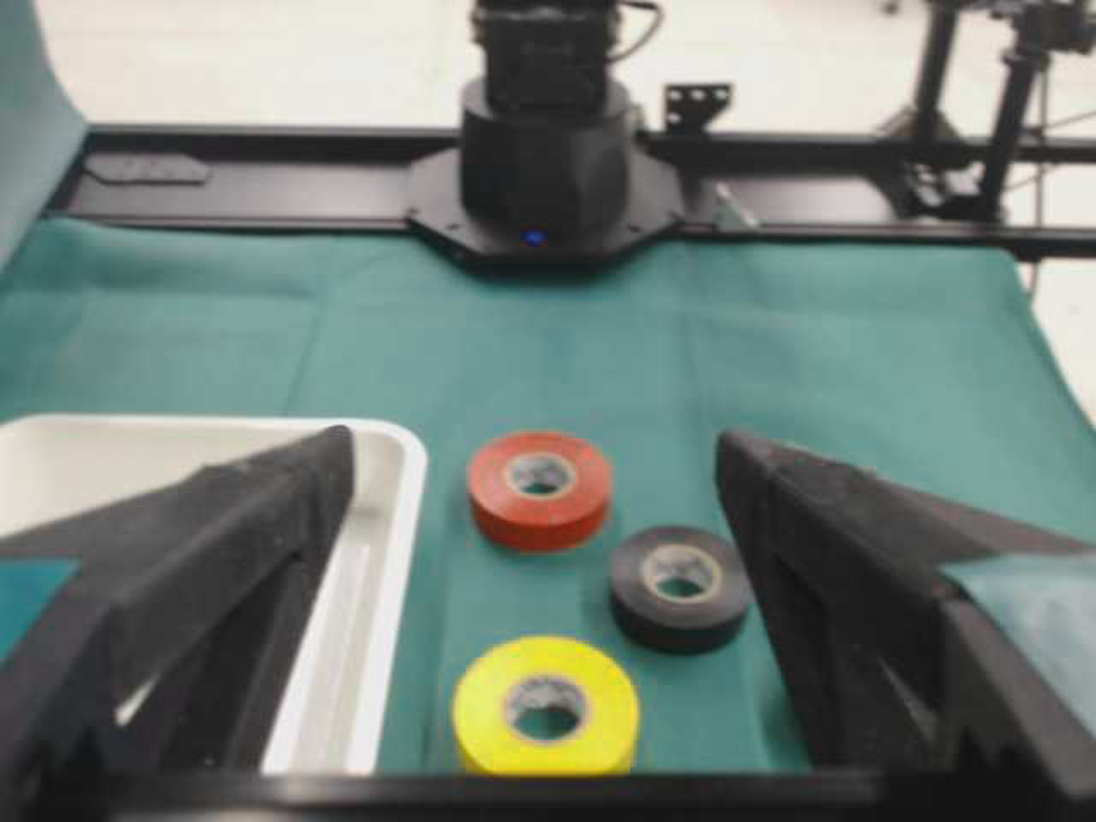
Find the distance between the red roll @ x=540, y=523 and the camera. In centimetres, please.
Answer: 53.9 cm
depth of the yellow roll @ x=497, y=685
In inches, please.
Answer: 17.9 in
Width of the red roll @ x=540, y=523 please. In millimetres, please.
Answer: 73 mm
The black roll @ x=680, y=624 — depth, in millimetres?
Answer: 483 mm
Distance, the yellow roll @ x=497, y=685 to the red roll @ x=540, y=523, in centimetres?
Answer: 10.5 cm
